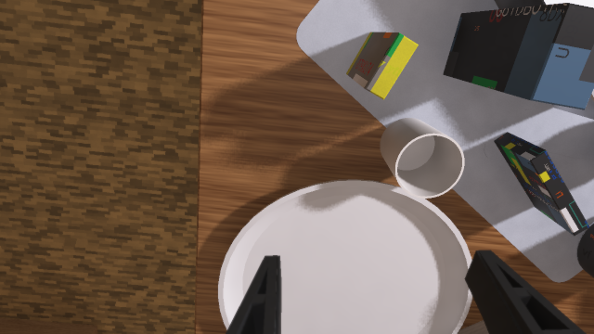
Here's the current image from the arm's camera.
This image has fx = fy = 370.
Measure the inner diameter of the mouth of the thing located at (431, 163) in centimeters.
approx. 4.6 centimetres
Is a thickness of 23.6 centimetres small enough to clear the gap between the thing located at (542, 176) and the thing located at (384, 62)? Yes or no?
no
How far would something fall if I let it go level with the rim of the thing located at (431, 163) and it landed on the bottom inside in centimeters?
approx. 4.9 centimetres
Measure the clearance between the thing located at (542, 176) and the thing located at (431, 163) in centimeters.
approx. 4.9 centimetres
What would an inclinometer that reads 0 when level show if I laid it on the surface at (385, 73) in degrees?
approx. 0°
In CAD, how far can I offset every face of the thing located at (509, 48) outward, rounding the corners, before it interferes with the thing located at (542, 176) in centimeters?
approx. 5.2 centimetres
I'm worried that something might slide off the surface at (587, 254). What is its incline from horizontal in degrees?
approx. 90°
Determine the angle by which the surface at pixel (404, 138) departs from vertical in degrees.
approx. 2°
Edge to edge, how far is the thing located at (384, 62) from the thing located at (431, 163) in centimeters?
approx. 4.2 centimetres
